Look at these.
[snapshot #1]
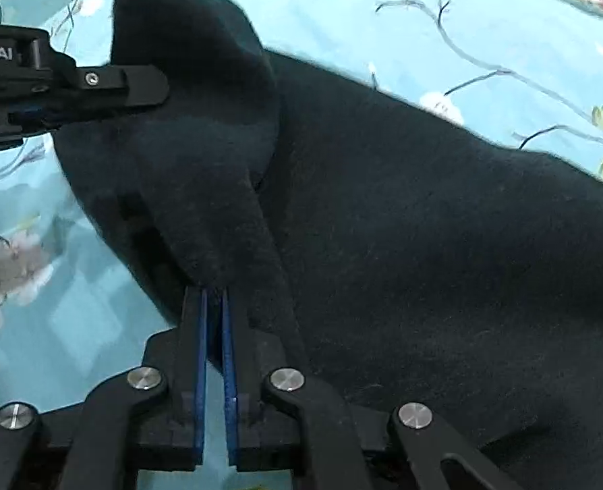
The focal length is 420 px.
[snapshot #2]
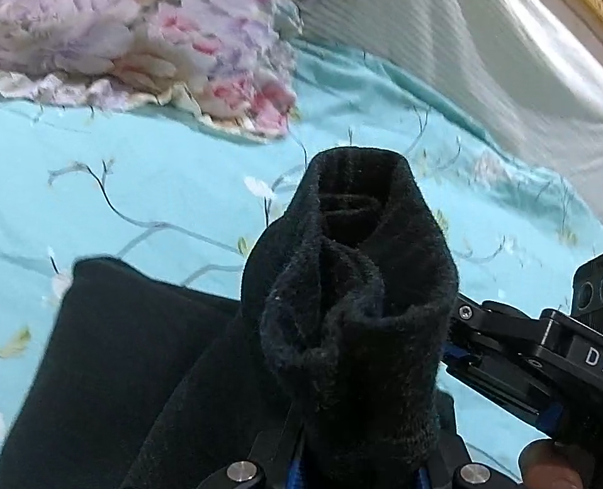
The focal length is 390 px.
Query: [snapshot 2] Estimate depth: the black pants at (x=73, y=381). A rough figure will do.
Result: 17 cm
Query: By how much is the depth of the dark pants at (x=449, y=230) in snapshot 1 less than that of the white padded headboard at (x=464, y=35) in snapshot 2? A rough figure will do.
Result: 35 cm
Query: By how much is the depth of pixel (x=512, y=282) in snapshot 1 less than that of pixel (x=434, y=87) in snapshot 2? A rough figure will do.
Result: 41 cm
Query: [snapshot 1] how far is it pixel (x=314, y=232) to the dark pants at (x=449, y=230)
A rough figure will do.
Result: 5 cm
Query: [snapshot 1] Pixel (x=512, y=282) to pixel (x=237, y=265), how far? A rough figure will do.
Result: 10 cm
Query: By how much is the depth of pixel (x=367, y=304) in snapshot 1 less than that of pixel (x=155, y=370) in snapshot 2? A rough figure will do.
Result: 4 cm
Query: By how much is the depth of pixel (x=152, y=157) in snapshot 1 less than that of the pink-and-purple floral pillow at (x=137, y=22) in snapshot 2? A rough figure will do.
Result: 18 cm
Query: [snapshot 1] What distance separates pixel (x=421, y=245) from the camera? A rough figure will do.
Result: 15 cm
